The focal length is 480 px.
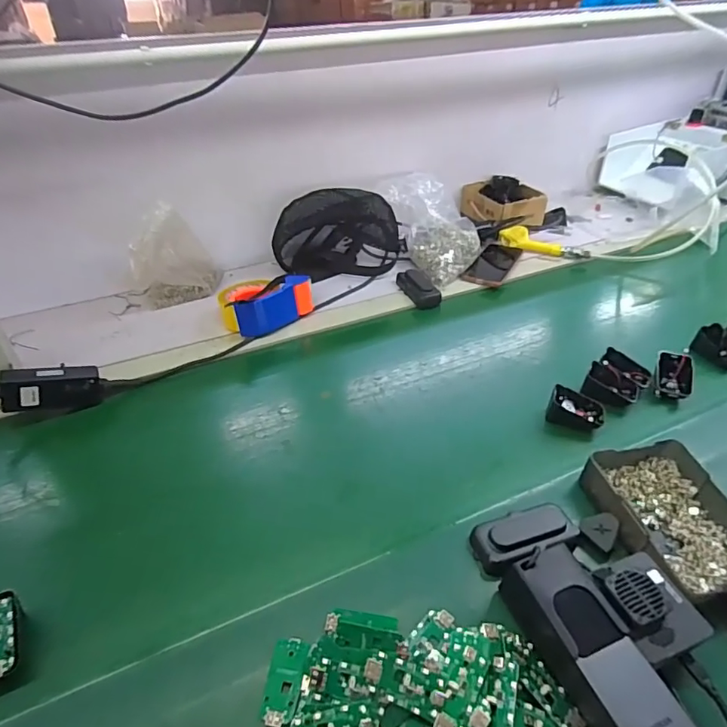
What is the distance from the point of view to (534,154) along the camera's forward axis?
3.859 ft

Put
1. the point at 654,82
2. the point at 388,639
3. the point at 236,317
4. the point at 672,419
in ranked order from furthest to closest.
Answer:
1. the point at 654,82
2. the point at 236,317
3. the point at 672,419
4. the point at 388,639

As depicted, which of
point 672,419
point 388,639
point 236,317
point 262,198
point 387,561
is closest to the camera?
point 388,639

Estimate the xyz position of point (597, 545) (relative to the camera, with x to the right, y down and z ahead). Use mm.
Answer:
(235, 184, 503)

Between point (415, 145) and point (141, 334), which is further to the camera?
point (415, 145)

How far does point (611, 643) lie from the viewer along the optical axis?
39.8 cm

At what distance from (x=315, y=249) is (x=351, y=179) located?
0.697 ft

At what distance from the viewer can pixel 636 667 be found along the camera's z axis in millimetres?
386

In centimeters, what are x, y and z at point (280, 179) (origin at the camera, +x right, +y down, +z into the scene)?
(-18.2, -40.1, 104.6)

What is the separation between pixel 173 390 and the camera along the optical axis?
2.335 ft

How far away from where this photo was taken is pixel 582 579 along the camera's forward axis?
0.430 meters

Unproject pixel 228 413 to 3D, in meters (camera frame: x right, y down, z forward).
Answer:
(-0.217, 0.080, 0.767)

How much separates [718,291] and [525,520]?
42.80 inches

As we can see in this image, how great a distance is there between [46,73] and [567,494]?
32.70 inches

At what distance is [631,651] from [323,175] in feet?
3.249

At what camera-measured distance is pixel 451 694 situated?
392 mm

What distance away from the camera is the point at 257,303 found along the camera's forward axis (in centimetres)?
78.5

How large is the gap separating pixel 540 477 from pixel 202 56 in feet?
2.681

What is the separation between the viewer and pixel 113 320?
0.818 meters

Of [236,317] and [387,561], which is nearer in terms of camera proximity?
[387,561]

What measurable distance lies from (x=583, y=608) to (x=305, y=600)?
0.798 feet

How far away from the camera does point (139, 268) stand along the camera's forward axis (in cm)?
80.7

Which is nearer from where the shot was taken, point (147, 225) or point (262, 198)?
point (147, 225)
